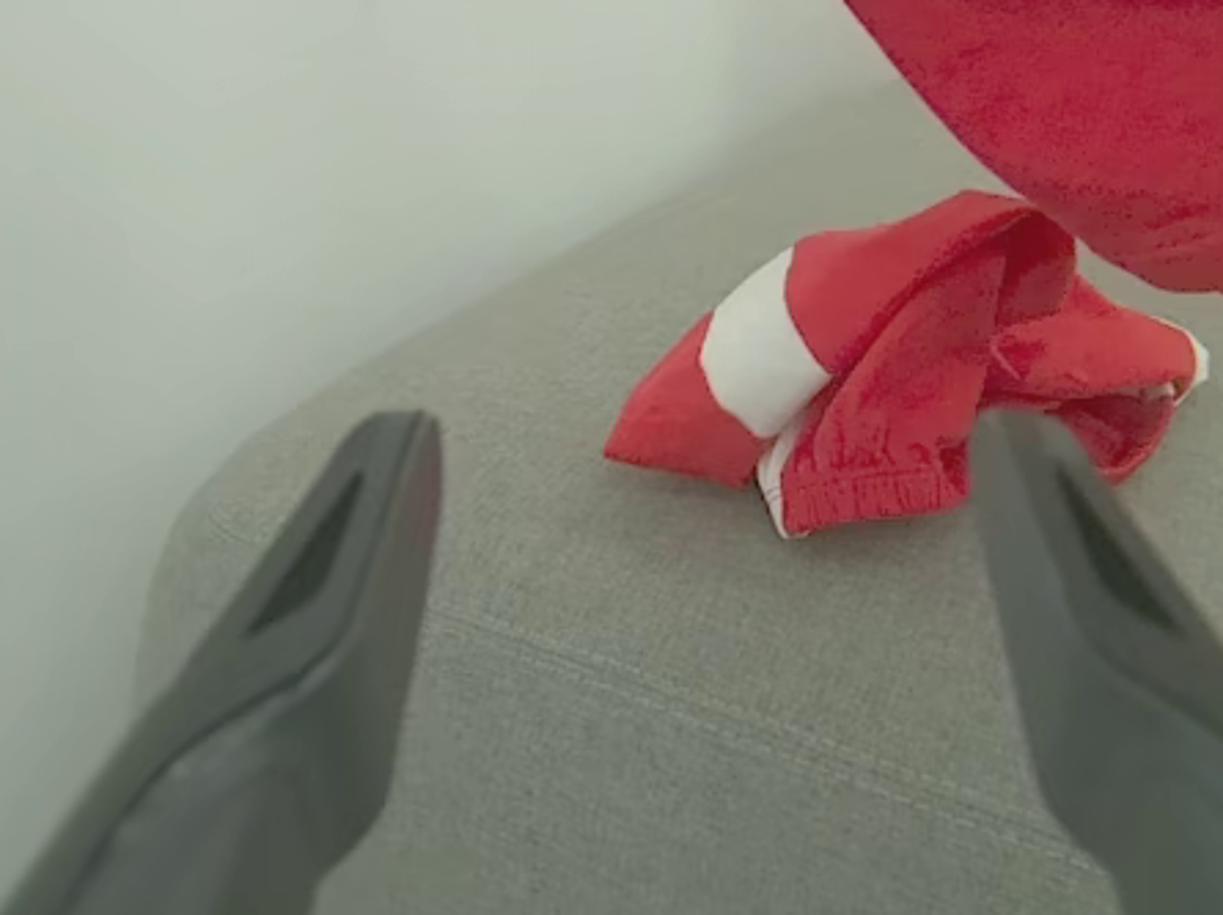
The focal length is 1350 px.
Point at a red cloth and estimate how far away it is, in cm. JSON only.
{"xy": [913, 322], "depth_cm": 41.9}
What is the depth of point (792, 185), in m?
0.840
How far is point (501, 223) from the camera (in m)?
0.877
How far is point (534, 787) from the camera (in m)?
0.439
